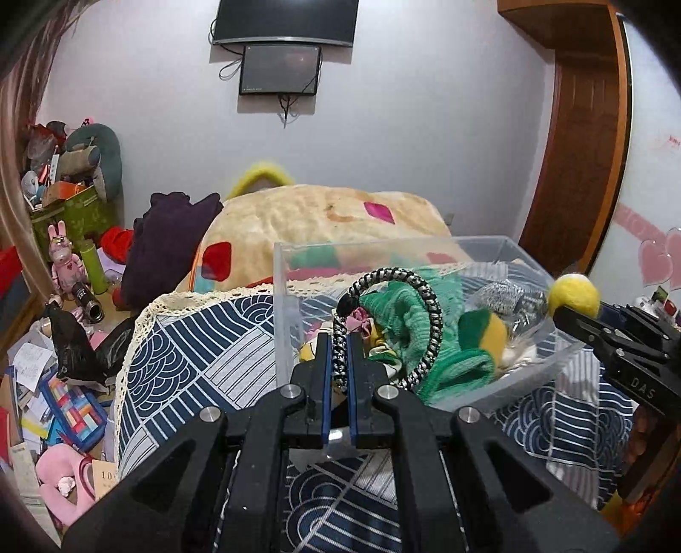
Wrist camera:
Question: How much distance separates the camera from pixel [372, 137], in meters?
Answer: 1.374

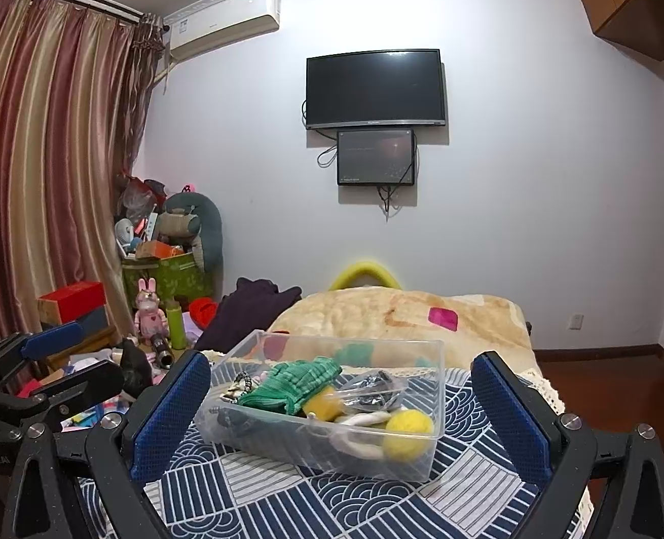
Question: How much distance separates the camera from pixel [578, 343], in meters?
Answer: 1.448

